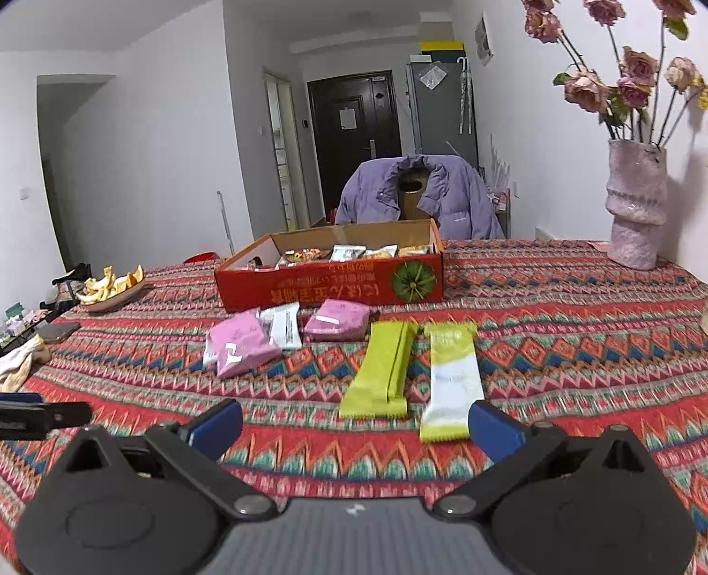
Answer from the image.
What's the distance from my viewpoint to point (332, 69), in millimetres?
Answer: The depth is 4195 mm.
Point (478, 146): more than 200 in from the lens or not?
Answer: Nope
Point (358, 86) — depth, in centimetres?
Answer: Around 427.6 cm.
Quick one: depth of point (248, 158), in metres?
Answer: Approximately 2.892 m.
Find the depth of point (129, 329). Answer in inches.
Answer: The camera is 20.1 in from point (129, 329).
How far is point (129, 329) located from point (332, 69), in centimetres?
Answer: Approximately 484.2 cm.
